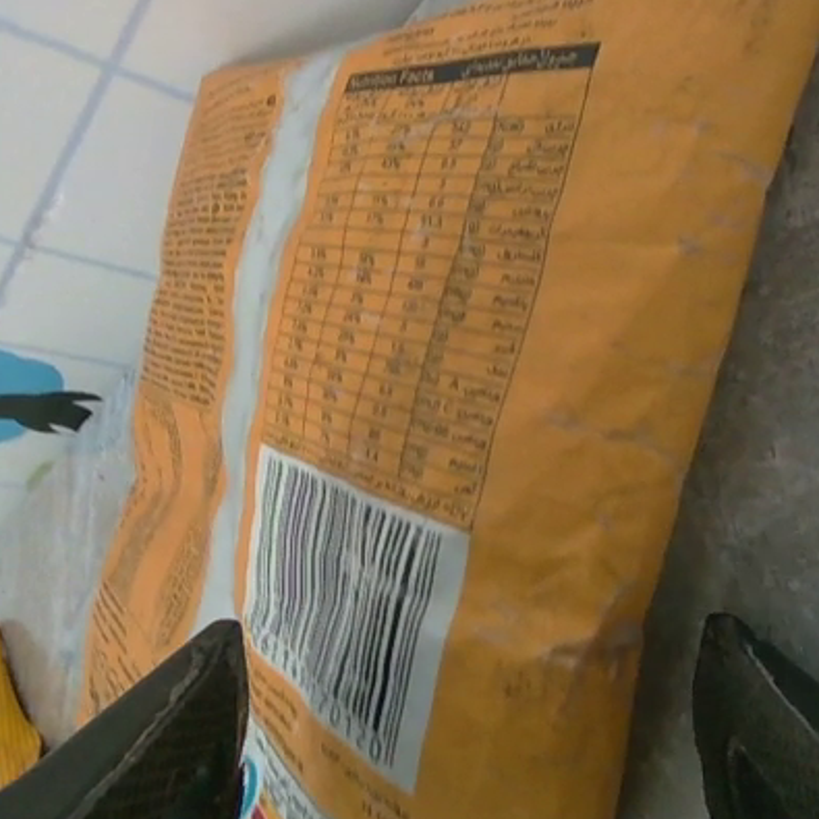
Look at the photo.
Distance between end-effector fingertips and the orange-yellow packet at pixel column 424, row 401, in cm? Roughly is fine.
Looks like 3 cm.
